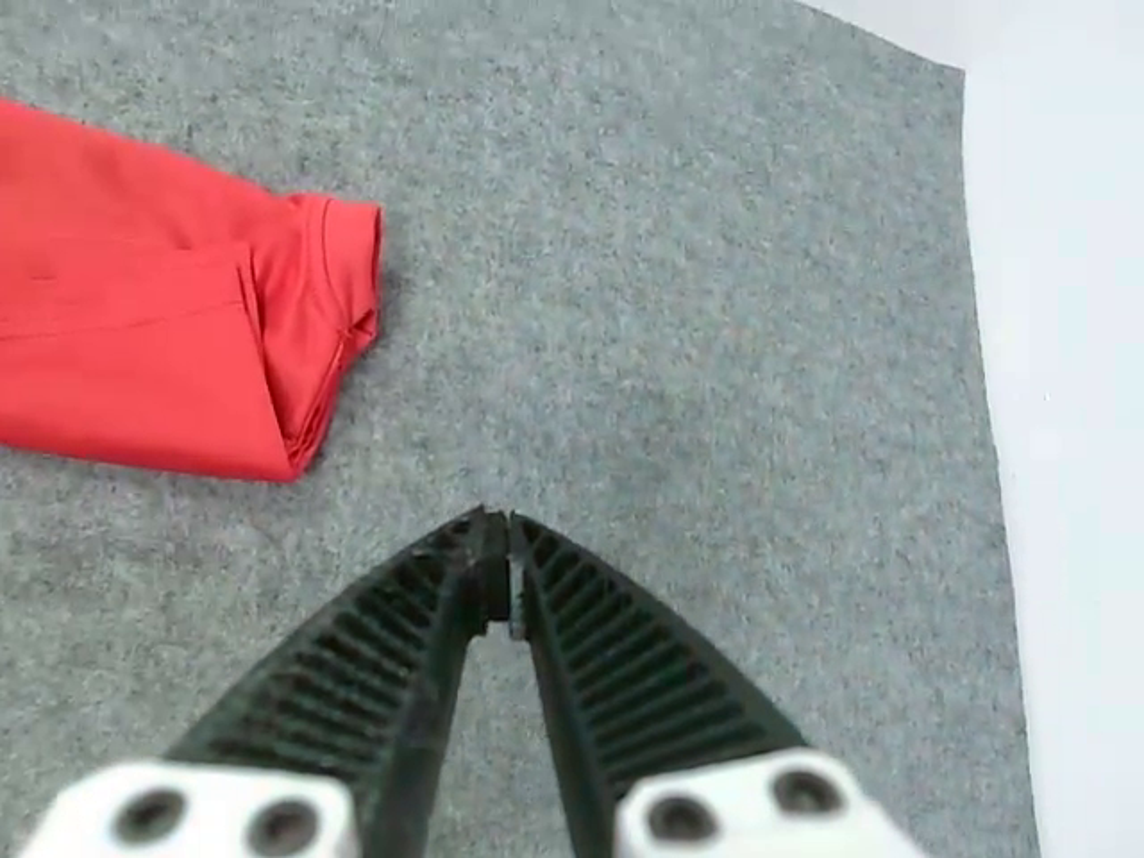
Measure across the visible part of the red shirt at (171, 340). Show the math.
Physical span ≈ 12.3 cm
Edge pixels: (154, 467), (196, 162)
Apparent span = √((196 − 154)² + (467 − 162)²) = 308 px
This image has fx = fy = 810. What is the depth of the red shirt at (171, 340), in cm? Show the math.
Depth = focal length × physical span / apparent span = 810 × 12.3 / 308 = 32.3 cm
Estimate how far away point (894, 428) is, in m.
0.494
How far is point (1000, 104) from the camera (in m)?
0.576
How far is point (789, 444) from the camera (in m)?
0.454
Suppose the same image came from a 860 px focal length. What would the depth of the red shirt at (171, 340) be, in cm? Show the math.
Depth = focal length × physical span / apparent span = 860 × 12.3 / 308 = 34.3 cm
